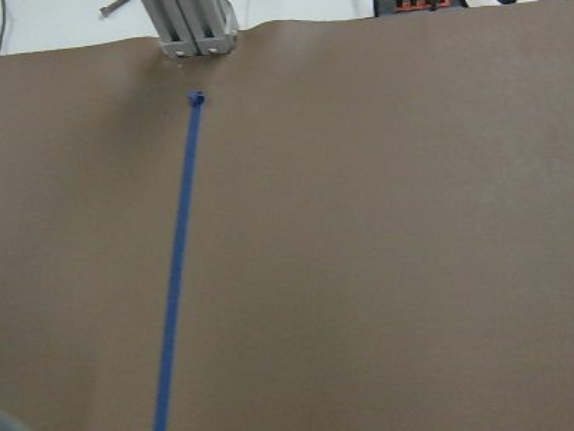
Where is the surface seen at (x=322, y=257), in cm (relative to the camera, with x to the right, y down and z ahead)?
(2.8, 3.3, 52.4)

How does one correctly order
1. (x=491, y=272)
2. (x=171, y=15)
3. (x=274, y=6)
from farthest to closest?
(x=274, y=6) → (x=171, y=15) → (x=491, y=272)

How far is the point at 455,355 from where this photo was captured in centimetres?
47.5

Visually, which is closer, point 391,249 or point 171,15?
point 391,249

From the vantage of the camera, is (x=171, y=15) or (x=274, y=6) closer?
(x=171, y=15)

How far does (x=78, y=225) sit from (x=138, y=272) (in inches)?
3.07

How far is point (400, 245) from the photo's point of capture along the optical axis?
20.34 inches

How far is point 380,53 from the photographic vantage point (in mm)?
597

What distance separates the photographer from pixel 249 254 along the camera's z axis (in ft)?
1.761

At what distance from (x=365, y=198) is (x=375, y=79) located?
11.7cm

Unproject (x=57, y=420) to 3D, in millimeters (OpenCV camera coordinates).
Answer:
(-175, 157, 507)

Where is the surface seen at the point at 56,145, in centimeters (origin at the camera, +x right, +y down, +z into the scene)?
(-21.8, -6.7, 62.1)

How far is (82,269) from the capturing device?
1.834 feet

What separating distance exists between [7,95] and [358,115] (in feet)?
1.168

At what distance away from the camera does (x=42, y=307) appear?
55.1 cm

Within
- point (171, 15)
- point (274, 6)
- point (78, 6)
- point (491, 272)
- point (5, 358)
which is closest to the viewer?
point (491, 272)

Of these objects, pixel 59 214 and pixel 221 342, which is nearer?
pixel 221 342

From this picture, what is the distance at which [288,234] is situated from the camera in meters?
0.538

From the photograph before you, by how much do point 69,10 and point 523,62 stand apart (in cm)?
57.5

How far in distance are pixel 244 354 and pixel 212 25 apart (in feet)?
0.960

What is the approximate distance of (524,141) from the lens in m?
0.534

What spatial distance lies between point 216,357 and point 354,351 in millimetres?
104

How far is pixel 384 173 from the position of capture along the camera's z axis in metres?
0.545
